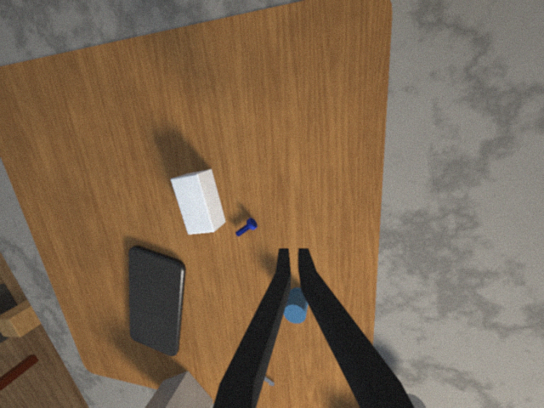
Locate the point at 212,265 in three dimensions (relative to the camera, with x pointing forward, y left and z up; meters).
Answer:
(0.267, 0.065, -0.068)

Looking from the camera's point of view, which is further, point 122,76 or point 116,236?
point 116,236

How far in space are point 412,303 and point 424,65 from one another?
196 mm

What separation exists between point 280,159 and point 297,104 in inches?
1.81

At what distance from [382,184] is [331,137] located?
0.057m

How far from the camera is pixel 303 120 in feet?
0.648

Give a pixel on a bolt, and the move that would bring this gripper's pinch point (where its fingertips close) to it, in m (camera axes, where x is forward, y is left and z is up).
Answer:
(246, 228), offset (0.082, 0.038, 0.010)

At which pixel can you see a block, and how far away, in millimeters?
[199, 201], 216 millimeters

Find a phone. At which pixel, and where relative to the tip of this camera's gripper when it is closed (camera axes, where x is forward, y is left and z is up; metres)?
(155, 299), offset (0.144, 0.154, -0.083)

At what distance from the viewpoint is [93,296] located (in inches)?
13.28

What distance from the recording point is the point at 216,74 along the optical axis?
0.670 feet

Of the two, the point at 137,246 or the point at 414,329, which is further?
the point at 137,246

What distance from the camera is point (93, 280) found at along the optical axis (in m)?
0.327

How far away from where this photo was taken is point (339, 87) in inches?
7.25

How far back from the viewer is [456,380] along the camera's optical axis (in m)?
0.235

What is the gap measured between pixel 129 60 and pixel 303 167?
0.606ft

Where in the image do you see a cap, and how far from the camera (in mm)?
[296,307], 224 mm

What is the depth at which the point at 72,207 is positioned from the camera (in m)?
0.295

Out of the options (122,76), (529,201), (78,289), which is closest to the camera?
(529,201)

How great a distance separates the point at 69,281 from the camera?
0.341 metres

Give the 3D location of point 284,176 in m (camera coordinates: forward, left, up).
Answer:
(0.216, -0.011, 0.025)
